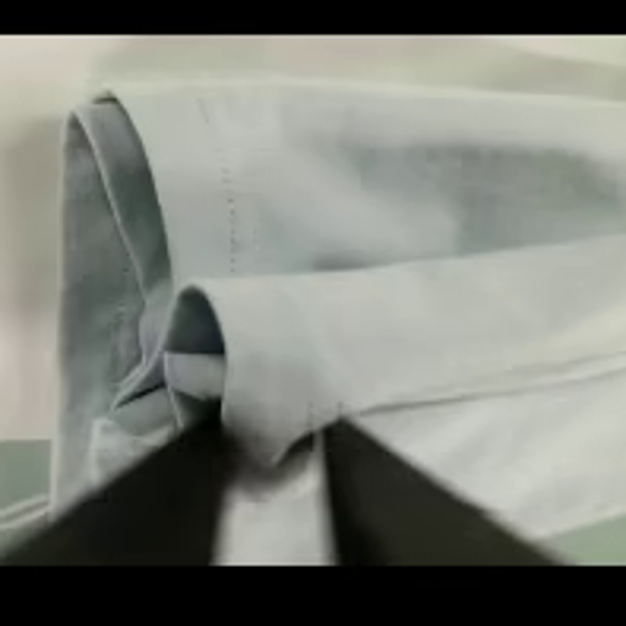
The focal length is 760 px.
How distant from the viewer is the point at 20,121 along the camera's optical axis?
0.157 meters

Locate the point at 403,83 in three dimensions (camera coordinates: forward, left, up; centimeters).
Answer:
(20.2, -2.4, 6.1)

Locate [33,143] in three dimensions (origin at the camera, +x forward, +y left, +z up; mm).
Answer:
(159, 59, 36)

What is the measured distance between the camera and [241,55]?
17.7cm

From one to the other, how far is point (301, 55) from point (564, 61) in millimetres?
89

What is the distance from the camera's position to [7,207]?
6.31 inches

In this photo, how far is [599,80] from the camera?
23.7cm

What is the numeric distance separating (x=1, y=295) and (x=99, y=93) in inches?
1.97

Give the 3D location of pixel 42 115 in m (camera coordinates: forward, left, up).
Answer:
(0.159, 0.057, 0.042)

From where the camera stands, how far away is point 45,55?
15.6cm

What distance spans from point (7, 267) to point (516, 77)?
0.149m

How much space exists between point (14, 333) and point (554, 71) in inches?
6.62

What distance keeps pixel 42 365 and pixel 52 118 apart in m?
0.056

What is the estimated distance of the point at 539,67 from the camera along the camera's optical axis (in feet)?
0.731

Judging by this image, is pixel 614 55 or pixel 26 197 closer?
pixel 26 197

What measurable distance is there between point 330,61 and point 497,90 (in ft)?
0.185

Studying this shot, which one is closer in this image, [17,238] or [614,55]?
[17,238]

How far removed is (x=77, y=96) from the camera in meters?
0.161

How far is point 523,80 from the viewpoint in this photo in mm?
221

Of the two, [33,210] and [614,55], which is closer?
[33,210]

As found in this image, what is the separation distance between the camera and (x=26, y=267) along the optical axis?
166 millimetres
